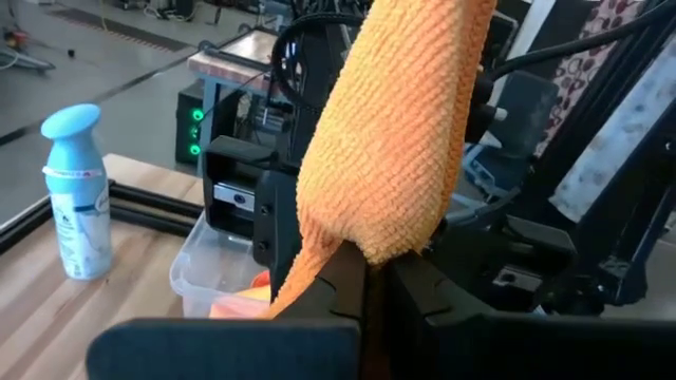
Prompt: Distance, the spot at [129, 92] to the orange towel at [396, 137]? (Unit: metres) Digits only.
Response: 3.52

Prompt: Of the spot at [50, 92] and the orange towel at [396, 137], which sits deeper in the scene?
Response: spot at [50, 92]

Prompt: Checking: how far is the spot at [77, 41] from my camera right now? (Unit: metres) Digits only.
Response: 3.53

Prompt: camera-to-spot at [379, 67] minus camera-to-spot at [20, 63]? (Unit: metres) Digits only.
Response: -2.69

